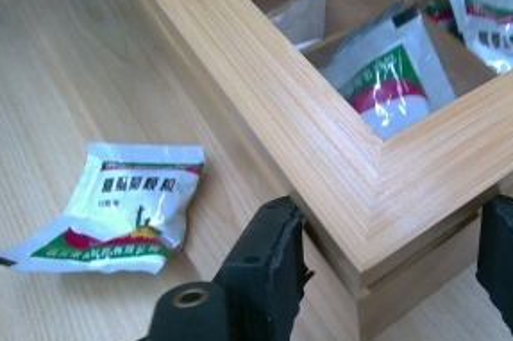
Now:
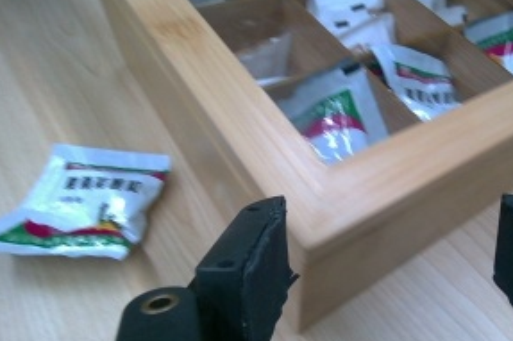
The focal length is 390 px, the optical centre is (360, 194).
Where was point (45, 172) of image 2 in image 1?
[83, 174]
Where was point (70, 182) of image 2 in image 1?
[106, 185]
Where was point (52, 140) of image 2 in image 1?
[88, 138]
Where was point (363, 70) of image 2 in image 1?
[419, 16]
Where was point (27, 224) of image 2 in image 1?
[67, 234]
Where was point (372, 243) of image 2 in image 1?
[447, 249]
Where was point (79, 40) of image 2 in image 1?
[107, 24]
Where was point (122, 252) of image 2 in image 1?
[158, 263]
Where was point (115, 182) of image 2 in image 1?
[149, 182]
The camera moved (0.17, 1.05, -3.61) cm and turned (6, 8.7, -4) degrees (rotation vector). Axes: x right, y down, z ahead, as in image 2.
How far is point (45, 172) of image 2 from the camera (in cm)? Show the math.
In image 1: (83, 174)
Lens distortion: small
Without the rotation = (83, 174) rotated by (-6, -8.7, 4) degrees = (-16, 191)
Parallax in x = -16 - 45 = -61 px
Pixels from centre = -16 - 360 = -376 px
Depth = (focal length · move right - pixels from centre · move ahead) / parallax = (390 · 0.17 - (-376) · (-3.61)) / (-61) = (66.3 - 1357.36) / (-61) = -1291.06 / (-61) = 21.2 cm
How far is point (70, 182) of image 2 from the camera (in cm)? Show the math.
In image 1: (106, 185)
Lens distortion: small
Without the rotation = (106, 185) rotated by (-6, -8.7, 4) degrees = (11, 205)
Parallax in x = 11 - 70 = -59 px
Pixels from centre = 11 - 360 = -349 px
Depth = (focal length · move right - pixels from centre · move ahead) / parallax = (390 · 0.17 - (-349) · (-3.61)) / (-59) = (66.3 - 1259.89) / (-59) = -1193.59 / (-59) = 20.2 cm
